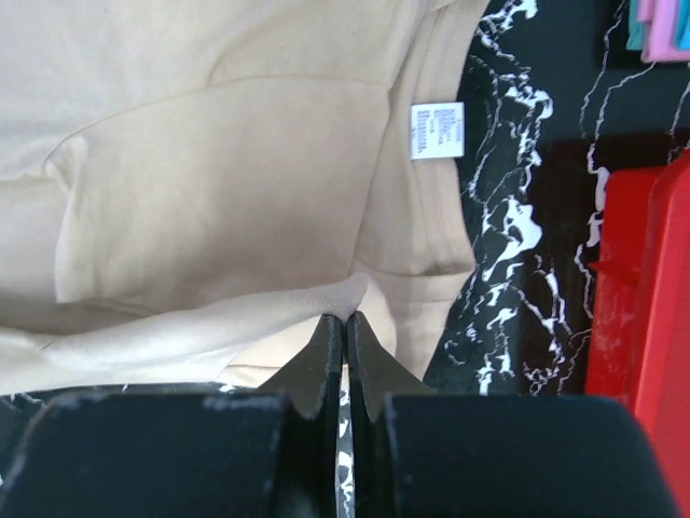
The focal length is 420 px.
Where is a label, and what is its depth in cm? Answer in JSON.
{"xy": [437, 124], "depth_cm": 24.4}
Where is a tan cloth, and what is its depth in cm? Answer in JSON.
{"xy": [209, 178], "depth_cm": 25.5}
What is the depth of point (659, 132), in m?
0.26
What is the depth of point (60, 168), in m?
0.25
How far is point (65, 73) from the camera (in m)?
0.23
